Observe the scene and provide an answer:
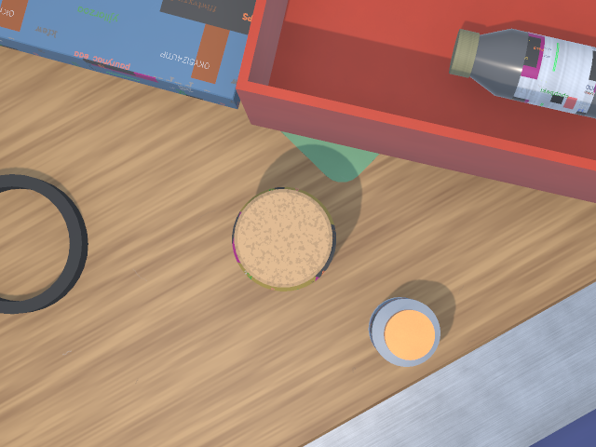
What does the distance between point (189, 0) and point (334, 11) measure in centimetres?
10.5

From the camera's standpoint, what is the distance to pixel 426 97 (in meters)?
0.88

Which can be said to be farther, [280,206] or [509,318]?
[509,318]

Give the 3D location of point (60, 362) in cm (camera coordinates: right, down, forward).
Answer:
(-16.0, 9.4, 87.9)

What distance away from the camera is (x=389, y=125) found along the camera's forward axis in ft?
2.35

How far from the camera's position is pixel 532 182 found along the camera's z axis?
0.84m

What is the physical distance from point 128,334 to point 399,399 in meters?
0.77

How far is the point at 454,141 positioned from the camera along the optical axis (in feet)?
2.36

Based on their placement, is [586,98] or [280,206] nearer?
[280,206]

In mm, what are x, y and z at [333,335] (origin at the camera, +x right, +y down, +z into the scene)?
(24, 75, 878)

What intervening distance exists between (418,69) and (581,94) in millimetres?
111

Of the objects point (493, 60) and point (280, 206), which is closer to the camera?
point (280, 206)

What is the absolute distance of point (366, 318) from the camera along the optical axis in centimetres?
87.8

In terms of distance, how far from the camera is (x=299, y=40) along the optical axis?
882 mm

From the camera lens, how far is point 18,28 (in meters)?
0.84

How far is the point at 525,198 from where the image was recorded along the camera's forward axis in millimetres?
879

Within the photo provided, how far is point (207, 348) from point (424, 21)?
0.27m

